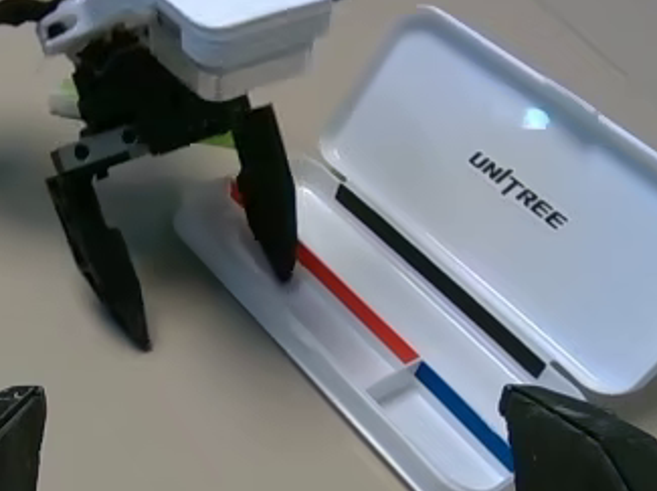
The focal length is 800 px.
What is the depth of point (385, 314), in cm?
35.0
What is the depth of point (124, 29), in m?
0.267
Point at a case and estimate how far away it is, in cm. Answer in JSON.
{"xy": [494, 237], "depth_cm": 34.9}
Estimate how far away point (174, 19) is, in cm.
23.6
